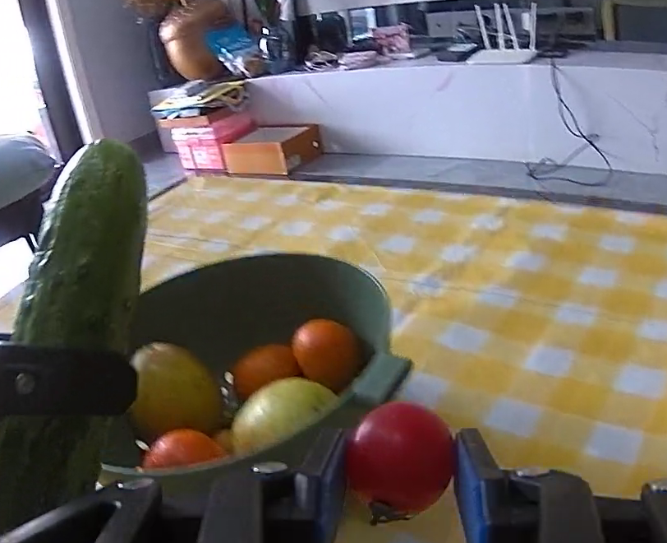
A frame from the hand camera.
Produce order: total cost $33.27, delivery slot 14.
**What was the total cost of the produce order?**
The total cost of the produce order was $33.27.

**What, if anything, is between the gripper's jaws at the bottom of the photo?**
The gripper is holding a round red tomato.

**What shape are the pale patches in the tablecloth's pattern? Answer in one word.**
Square

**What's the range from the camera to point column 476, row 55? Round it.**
1.8 m.

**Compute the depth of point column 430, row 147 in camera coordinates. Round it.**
1.9 m.

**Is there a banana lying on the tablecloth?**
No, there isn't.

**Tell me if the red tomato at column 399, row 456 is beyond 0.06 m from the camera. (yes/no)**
Yes.

